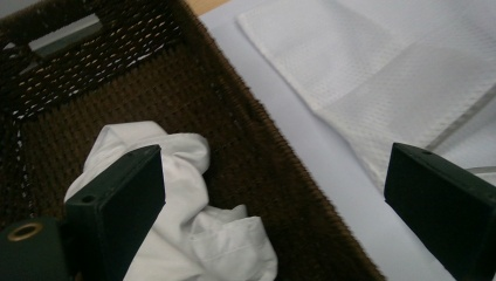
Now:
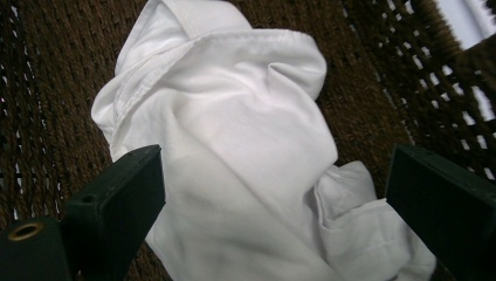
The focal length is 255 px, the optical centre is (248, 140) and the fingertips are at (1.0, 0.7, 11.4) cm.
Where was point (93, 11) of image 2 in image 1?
[72, 135]
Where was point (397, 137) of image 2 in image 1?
[268, 185]
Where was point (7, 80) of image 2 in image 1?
[10, 189]
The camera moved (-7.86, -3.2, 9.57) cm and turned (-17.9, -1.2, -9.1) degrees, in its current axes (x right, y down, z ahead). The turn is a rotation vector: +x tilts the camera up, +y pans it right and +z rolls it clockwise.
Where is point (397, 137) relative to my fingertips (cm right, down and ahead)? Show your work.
Match in image 1: (268, 185)
Lens distortion: small
Corrected for the turn = (268, 185) rotated by (17.9, 1.2, 9.1) degrees = (272, 108)
Parallax in x = 272 - 397 = -125 px
Pixels from centre = 272 - 248 = 24 px
Depth = (focal length * move right - pixels from centre * move ahead) / parallax = (255 * (-7.86) - 24 * 9.57) / (-125) = (-2004.3 - 229.68) / (-125) = -2233.98 / (-125) = 17.9 cm
Right of the camera = (x - centre x) * depth / focal length = (397 - 248) * 17.9 / 255 = 10.5 cm
Down from the camera = (y - centre y) * depth / focal length = (137 - 140) * 17.9 / 255 = -0.2 cm
Offset = (right, down, depth) - fingertips = (10.5, -0.2, 17.9) - (1.0, 0.7, 11.4) = (9.5, -0.9, 6.5) cm
If I closed now, would that point be between the fingertips? no
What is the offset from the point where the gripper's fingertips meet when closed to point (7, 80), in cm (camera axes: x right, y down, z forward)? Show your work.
Match in image 1: (10, 189)
Lens distortion: small, but the point shifts too little to triangulate reliably
Depth: about 18.5 cm
Right of the camera = (x - centre x) * depth / focal length = (7 - 248) * 18.5 / 255 = -17.5 cm
Down from the camera = (y - centre y) * depth / focal length = (80 - 140) * 18.5 / 255 = -4.4 cm
Offset = (right, down, depth) - fingertips = (-17.5, -4.4, 18.5) - (1.0, 0.7, 11.4) = (-18.5, -5.1, 7.1) cm
If I closed now, would that point be between the fingertips? no
